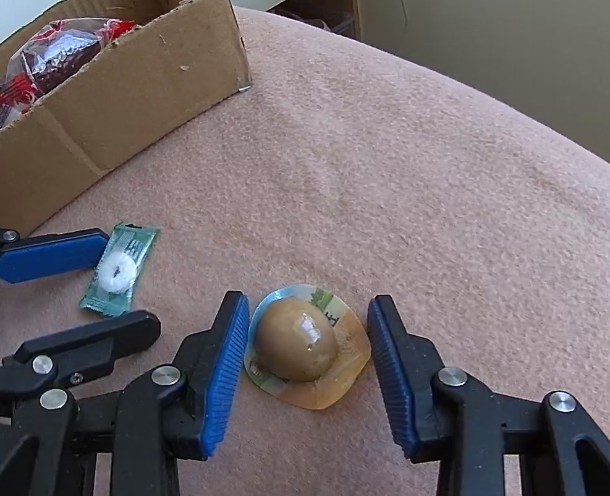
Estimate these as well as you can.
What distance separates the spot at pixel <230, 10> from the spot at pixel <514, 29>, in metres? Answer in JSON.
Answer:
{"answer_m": 0.496}
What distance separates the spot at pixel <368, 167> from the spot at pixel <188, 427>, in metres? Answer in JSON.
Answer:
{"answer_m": 0.125}
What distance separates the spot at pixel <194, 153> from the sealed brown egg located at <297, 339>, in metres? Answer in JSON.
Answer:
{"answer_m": 0.111}
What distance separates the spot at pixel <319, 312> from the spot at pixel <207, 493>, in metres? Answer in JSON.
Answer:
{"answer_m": 0.076}
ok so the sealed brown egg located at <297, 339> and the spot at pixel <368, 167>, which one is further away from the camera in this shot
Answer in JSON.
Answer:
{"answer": "spot at pixel <368, 167>"}
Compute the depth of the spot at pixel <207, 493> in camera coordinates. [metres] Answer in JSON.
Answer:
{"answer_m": 0.108}
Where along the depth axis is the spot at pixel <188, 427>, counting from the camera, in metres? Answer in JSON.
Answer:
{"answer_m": 0.071}
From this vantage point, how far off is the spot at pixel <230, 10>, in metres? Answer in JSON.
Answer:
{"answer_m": 0.156}
